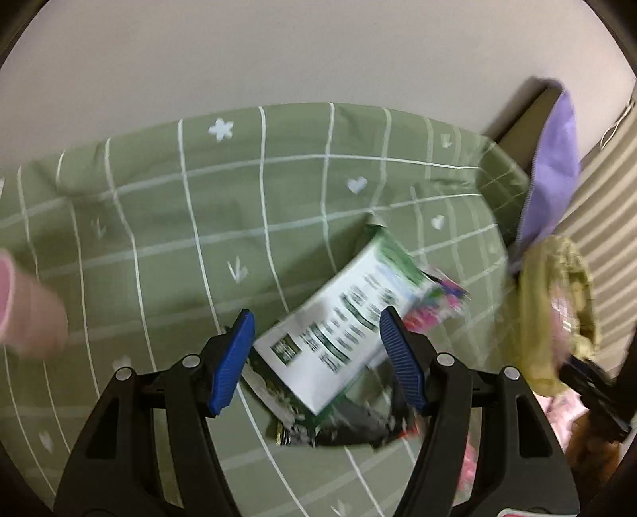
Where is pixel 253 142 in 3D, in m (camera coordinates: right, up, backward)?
(-0.036, 0.067, -0.129)

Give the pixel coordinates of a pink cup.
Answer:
[24, 306]

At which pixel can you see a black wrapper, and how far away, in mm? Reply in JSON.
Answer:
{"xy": [350, 429], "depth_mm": 139}

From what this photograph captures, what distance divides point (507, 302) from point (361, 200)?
0.889 ft

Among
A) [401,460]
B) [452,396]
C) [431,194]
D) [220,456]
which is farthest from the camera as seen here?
[431,194]

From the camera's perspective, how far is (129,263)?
131mm

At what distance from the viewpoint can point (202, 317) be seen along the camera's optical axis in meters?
0.14

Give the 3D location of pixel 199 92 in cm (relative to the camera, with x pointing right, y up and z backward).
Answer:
(-6.5, 9.3, -10.4)

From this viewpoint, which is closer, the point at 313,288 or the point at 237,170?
the point at 237,170

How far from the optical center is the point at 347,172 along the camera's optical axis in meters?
0.17

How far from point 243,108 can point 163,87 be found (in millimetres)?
51

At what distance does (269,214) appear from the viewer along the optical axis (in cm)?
16.7

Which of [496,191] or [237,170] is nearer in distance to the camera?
[237,170]

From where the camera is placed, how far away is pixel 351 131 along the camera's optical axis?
15.1cm

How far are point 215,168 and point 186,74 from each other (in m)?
0.06

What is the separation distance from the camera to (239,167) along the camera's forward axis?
13.5 centimetres

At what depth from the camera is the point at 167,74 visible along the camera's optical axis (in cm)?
8.4

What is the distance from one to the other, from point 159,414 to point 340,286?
0.14 m

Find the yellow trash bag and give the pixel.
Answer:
(557, 310)

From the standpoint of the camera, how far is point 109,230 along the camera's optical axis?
115 millimetres
